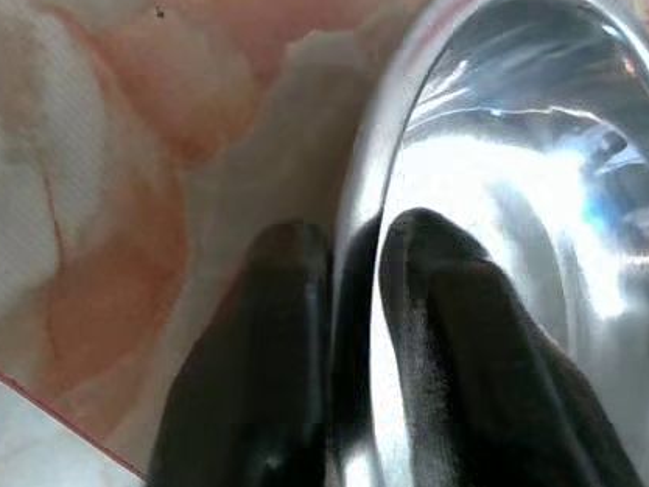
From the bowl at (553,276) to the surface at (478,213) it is 0.036 meters.
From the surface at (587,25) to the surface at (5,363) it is 0.152 meters.
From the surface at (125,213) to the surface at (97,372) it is 0.028 meters.
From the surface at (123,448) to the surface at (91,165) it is 0.051 meters.
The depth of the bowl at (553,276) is 0.187 meters.
